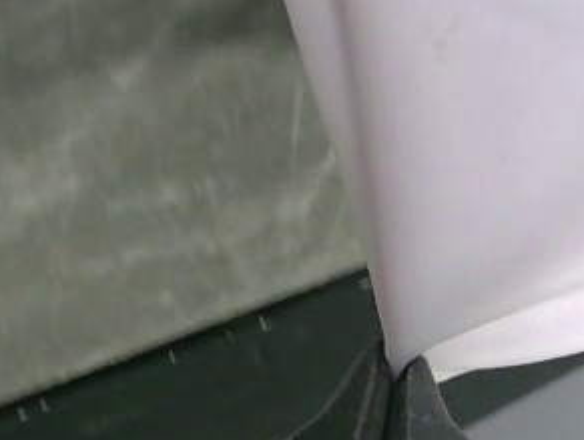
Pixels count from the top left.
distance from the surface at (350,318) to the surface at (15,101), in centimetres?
14.3

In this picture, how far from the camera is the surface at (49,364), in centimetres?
25.0

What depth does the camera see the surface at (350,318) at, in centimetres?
29.7

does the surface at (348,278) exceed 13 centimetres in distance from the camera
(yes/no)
yes

